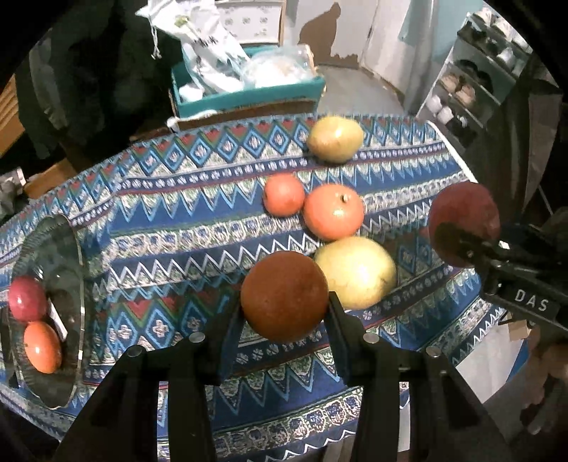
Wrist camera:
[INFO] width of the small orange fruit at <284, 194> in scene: 4.3 centimeters.
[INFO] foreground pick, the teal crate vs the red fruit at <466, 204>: The red fruit.
